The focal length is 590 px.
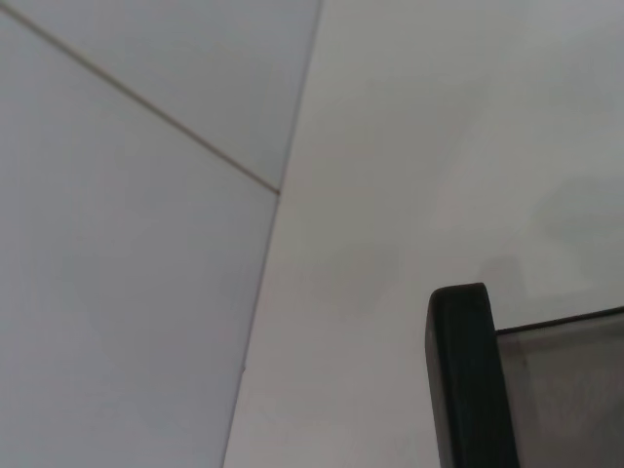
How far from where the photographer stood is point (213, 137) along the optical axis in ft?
1.393

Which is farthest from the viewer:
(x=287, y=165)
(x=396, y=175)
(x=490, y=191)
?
(x=287, y=165)

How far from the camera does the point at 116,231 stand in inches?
14.09

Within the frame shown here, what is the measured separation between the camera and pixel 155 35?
1.320ft

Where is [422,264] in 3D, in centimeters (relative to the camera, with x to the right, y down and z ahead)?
(7.1, 1.7, 35.8)

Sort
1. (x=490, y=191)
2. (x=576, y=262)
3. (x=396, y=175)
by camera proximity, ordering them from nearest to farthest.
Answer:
(x=576, y=262)
(x=490, y=191)
(x=396, y=175)

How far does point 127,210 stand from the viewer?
365 millimetres

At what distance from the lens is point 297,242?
0.442 m

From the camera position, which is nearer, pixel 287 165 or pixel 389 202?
pixel 389 202

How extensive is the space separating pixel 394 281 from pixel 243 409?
139 mm

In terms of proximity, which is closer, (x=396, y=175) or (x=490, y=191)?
(x=490, y=191)

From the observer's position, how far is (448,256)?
34.8 cm

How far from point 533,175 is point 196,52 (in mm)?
246

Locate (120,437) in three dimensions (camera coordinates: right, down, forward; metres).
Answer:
(-0.105, 0.114, 0.341)

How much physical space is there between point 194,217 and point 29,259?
114 mm

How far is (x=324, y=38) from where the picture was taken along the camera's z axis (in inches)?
21.06

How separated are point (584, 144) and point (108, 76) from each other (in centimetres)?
28.0

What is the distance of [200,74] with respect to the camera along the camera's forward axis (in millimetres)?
426

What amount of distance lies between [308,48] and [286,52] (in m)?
0.035

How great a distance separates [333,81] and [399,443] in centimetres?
30.1

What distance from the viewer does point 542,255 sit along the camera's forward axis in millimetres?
310

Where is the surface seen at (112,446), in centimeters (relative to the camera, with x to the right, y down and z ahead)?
(-10.8, 11.8, 33.7)

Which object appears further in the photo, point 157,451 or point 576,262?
point 157,451
